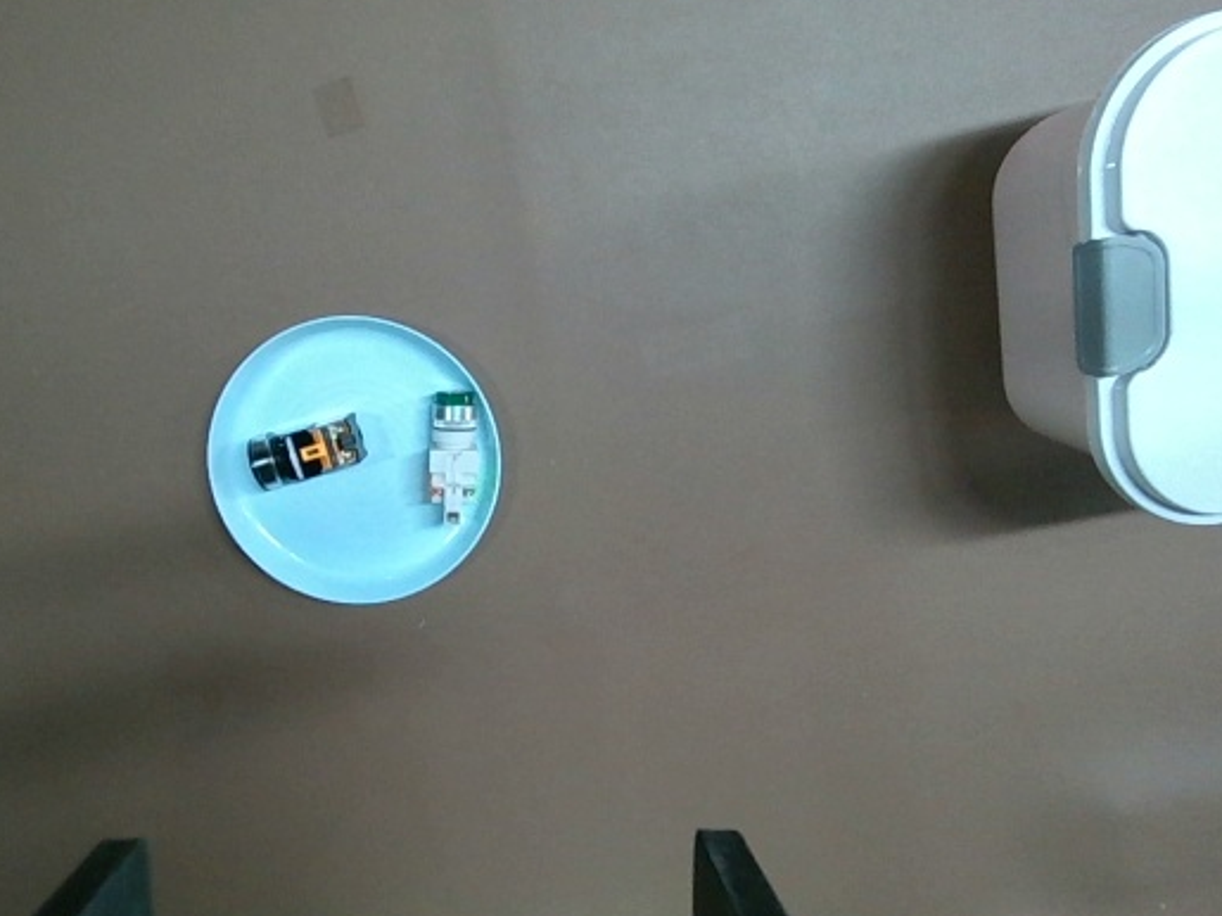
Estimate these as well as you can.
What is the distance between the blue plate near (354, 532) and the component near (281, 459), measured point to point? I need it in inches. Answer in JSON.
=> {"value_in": 2.8}
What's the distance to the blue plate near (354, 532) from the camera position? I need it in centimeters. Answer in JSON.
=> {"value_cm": 60.3}
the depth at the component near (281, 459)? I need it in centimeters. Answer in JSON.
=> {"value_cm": 56.6}
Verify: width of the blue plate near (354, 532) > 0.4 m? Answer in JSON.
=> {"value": false}
